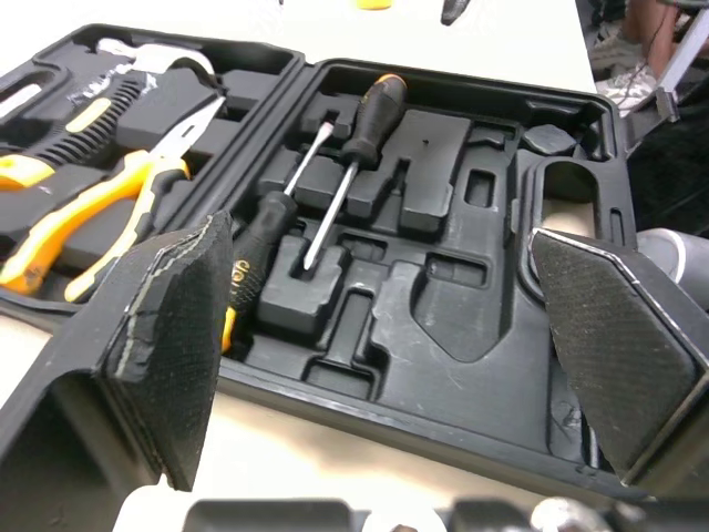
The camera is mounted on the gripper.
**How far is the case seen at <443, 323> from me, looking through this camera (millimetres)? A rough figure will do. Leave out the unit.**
186

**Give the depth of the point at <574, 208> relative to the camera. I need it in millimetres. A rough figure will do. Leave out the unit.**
240

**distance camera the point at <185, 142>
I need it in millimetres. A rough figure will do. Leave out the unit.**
237

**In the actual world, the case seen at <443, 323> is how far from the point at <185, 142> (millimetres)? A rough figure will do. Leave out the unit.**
167

